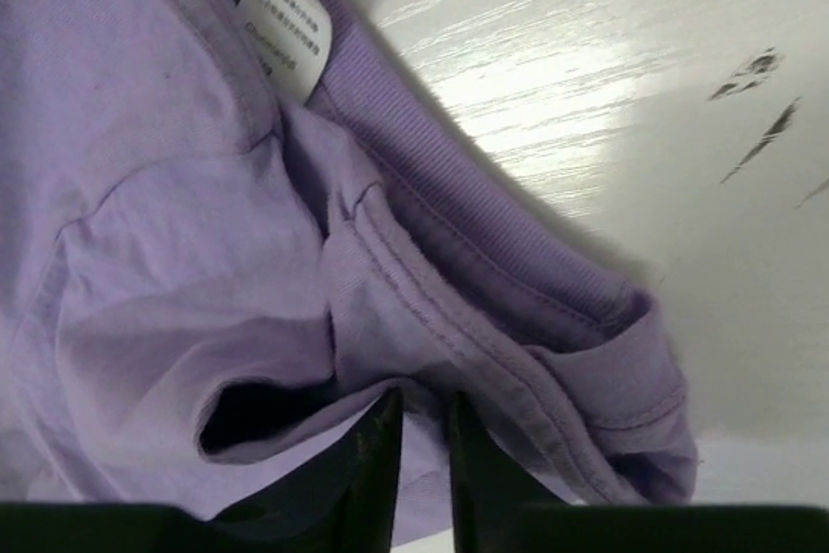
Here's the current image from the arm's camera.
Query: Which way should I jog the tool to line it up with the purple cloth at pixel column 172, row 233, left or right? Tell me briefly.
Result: left
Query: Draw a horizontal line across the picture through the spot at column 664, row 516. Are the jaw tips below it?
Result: no
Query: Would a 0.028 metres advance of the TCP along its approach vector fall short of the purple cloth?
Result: yes
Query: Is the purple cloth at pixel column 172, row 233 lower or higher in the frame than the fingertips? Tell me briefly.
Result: In the frame, the purple cloth at pixel column 172, row 233 appears higher than the fingertips.
